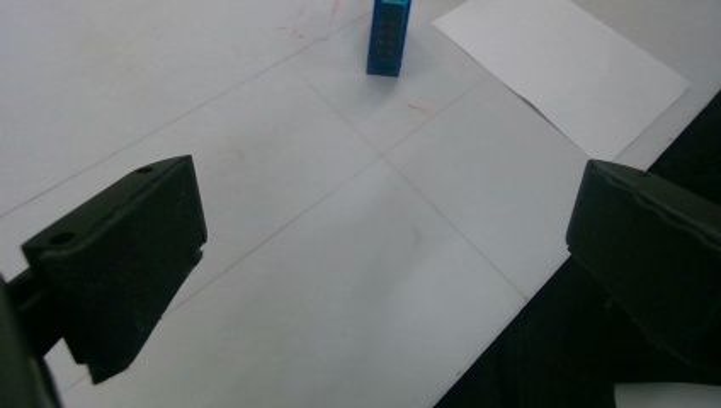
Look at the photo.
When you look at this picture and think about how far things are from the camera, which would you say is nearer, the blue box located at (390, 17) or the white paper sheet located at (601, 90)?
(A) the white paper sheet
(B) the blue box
(B)
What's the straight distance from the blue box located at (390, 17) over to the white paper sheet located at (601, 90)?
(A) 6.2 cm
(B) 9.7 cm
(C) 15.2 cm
(C)
